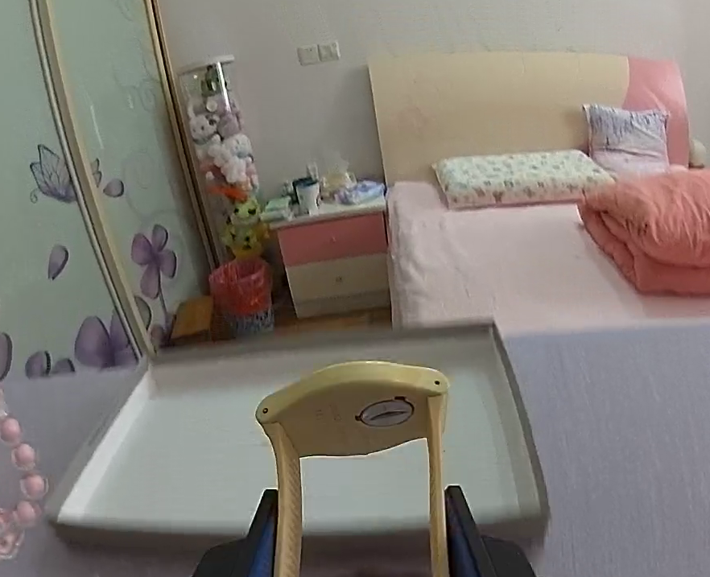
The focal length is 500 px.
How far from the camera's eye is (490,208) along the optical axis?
1.751 metres

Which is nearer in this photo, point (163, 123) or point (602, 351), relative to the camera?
point (602, 351)

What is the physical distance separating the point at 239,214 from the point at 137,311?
700mm

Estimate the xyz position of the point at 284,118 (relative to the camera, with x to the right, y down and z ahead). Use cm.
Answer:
(-31.7, -78.3, 216.4)

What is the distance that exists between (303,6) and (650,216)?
169.3cm

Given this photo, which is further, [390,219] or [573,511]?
[390,219]

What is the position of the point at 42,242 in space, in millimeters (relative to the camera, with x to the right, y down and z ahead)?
(-878, -167, 1206)

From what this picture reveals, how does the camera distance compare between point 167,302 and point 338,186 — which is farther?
point 338,186

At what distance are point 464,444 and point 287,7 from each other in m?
2.177

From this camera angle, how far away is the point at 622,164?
1.835 metres

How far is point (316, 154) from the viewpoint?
222.3cm

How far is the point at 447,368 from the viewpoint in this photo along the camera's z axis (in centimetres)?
40.2

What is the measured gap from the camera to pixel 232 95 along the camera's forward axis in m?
2.045

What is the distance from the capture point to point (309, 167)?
2.250 meters

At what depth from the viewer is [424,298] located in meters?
1.213

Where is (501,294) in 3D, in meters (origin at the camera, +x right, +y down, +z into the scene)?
(0.355, 0.007, 1.172)

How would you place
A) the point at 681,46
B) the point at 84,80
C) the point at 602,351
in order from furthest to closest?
the point at 681,46 → the point at 84,80 → the point at 602,351

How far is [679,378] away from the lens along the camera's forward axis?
34.4 cm

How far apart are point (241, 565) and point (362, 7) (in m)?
2.287

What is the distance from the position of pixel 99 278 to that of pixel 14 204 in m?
0.433

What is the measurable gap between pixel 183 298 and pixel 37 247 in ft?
2.922

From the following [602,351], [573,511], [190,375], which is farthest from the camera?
[190,375]

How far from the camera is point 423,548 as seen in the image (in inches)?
9.43
